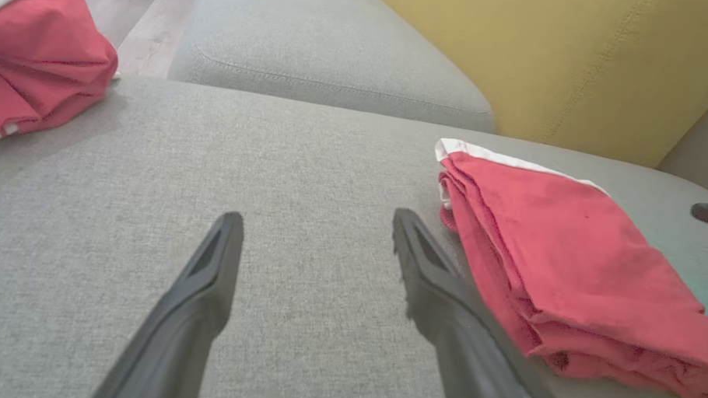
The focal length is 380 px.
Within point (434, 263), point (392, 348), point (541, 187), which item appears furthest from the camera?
point (541, 187)

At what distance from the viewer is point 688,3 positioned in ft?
1.827

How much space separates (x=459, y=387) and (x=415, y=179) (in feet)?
0.839

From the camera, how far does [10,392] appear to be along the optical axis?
0.126 metres

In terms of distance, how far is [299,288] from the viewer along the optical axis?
20.0cm

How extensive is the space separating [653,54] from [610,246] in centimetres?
52.2

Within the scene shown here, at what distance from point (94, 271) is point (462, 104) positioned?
62.4 centimetres

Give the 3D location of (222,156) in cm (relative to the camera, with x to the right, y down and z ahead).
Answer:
(-9.6, -3.1, 26.7)

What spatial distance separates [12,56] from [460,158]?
293 millimetres

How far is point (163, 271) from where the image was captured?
181 millimetres

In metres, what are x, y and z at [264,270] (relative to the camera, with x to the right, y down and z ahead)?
(-0.048, 0.038, 0.201)

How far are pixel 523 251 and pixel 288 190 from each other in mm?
147

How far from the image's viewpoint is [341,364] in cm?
17.7

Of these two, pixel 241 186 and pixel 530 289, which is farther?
pixel 241 186

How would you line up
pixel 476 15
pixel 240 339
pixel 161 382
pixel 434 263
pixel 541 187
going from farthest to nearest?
1. pixel 476 15
2. pixel 541 187
3. pixel 240 339
4. pixel 434 263
5. pixel 161 382

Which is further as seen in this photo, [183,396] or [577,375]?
[577,375]

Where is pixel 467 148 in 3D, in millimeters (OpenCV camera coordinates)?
(80, -36, 276)

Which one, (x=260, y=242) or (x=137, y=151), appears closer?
(x=260, y=242)

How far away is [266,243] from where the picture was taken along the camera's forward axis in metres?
0.216

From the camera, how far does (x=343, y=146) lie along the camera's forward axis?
331mm

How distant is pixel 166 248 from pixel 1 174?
112mm

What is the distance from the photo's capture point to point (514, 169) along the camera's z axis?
276 mm

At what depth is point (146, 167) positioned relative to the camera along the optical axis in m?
0.235
